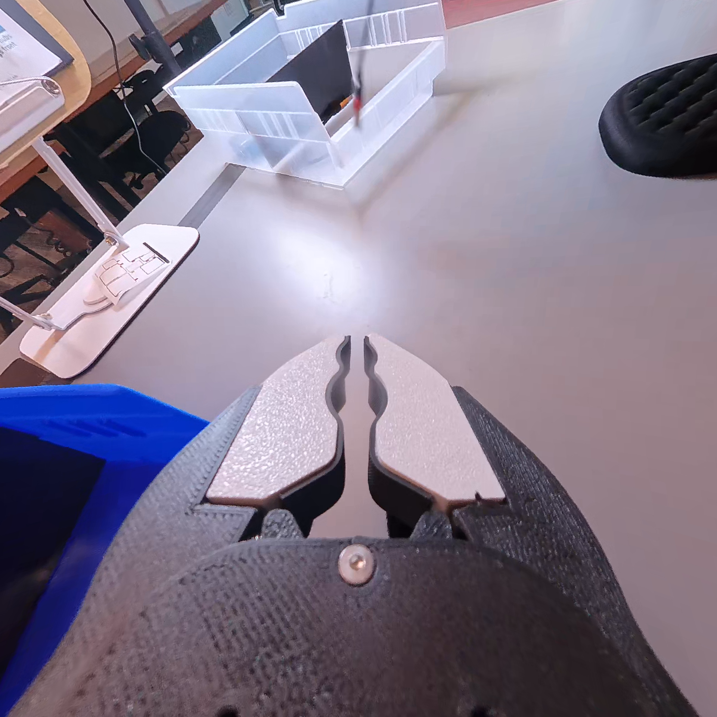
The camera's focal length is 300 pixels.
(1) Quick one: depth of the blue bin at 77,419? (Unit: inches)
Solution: 6.5 in
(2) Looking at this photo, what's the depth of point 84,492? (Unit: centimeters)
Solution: 22.8 cm
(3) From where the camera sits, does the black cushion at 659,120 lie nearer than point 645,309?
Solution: no
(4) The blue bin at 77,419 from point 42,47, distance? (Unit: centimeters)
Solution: 35.6 cm
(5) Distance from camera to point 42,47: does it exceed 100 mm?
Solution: yes
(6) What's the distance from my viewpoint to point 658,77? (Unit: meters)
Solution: 0.248 m
